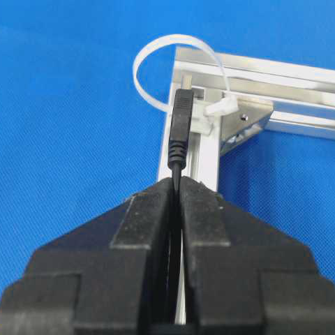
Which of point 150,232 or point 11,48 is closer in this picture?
point 150,232

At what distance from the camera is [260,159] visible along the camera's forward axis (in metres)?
0.25

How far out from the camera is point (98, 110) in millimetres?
265

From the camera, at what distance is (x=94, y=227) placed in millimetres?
106

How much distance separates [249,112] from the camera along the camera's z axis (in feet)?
0.78

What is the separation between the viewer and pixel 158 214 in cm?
11.6

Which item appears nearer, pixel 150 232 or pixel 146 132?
pixel 150 232

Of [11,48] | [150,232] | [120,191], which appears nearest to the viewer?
[150,232]

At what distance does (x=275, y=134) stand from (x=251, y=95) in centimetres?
3.5

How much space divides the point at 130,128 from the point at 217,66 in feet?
0.20

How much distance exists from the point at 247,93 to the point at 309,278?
6.70 inches

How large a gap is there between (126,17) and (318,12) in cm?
13.6

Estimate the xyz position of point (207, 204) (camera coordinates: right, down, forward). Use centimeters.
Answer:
(1.1, 1.0, 12.2)

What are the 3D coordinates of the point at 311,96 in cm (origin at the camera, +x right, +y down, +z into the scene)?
(7.7, -3.8, 24.1)

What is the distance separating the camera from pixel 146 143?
0.25m

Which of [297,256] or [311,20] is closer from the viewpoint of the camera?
[297,256]

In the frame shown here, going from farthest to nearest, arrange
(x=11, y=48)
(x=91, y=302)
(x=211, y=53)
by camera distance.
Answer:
(x=11, y=48)
(x=211, y=53)
(x=91, y=302)

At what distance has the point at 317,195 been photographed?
0.798ft

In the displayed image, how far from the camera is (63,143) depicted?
251 millimetres

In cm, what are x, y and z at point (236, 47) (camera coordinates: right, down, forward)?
(4.6, -7.9, 29.8)

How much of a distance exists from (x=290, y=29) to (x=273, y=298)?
0.27 m

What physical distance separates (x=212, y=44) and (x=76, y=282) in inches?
9.61

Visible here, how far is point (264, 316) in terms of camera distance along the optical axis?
3.04 inches
